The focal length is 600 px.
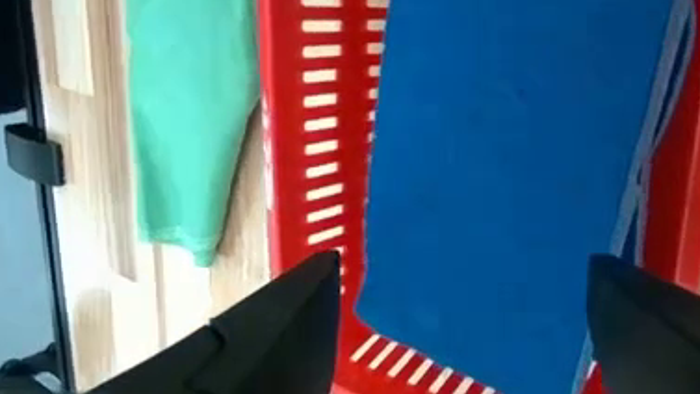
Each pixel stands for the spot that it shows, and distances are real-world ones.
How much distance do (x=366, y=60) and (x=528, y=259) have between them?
0.274 ft

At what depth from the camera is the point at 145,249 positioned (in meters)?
0.331

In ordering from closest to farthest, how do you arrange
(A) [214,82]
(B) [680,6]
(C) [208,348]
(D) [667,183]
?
(C) [208,348] < (B) [680,6] < (D) [667,183] < (A) [214,82]

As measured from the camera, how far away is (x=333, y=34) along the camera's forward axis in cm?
17.5

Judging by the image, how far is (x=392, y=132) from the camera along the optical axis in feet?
0.493

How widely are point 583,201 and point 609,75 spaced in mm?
27

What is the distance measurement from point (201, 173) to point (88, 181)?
115 millimetres

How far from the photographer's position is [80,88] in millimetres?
332

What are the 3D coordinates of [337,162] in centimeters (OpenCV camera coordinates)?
(-0.3, -1.1, 18.8)

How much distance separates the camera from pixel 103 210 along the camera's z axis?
0.348 m

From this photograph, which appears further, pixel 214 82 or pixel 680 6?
pixel 214 82

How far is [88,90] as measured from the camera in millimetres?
329

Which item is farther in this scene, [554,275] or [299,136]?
[299,136]

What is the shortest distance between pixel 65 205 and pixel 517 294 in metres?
0.311

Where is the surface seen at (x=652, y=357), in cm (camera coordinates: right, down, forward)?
(4.1, 2.2, 7.8)

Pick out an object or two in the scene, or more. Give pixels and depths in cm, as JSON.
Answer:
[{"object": "blue sponge", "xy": [520, 144], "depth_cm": 13.0}]

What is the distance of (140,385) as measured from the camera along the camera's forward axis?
2.49 inches

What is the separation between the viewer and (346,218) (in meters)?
0.195
